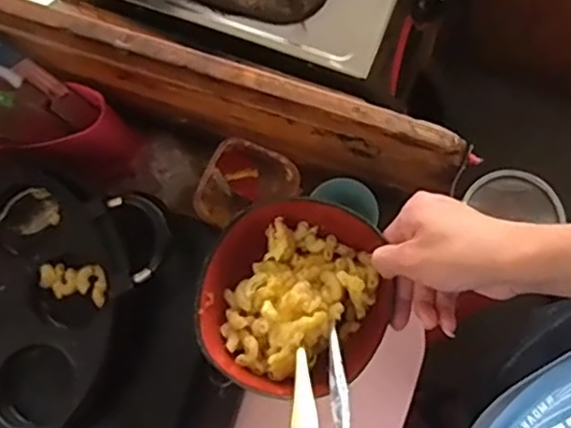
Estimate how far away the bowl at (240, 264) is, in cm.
51.1
